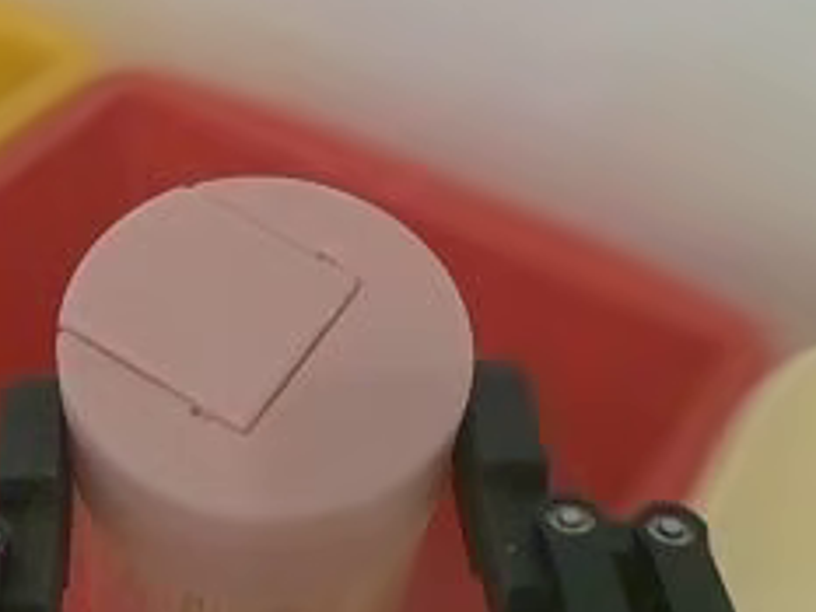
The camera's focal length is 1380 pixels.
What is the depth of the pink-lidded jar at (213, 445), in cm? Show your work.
Real span: about 4.3 cm
Opposite edges: (76, 454), (454, 432)
Apparent span = sqrt((454 - 76)^2 + (454 - 432)^2) = 379 px
Distance = focal length * real span / apparent span = 1380 * 4.3 / 379 = 15.7 cm
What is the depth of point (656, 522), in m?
0.150
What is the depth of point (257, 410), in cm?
15.5
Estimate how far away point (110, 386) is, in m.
0.158
